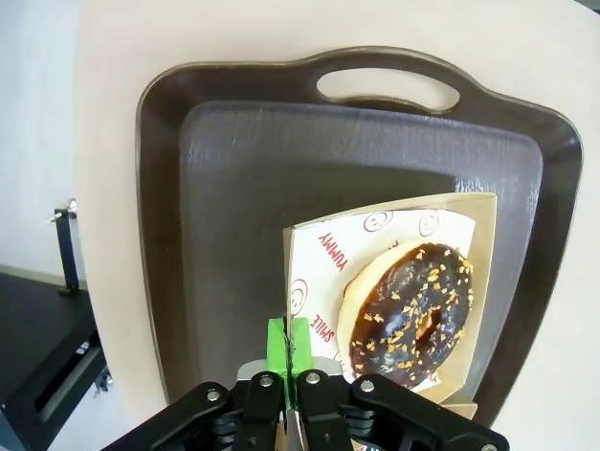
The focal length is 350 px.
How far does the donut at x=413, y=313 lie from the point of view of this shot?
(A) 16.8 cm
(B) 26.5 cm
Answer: A
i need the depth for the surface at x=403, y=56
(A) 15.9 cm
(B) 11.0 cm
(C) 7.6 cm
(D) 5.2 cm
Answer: A
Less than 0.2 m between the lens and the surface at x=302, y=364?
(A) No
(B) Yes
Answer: B
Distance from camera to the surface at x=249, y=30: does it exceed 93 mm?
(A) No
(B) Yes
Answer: B
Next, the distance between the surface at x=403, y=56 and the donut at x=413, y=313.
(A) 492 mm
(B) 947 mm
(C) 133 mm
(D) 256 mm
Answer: C
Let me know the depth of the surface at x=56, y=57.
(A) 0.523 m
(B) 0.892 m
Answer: B
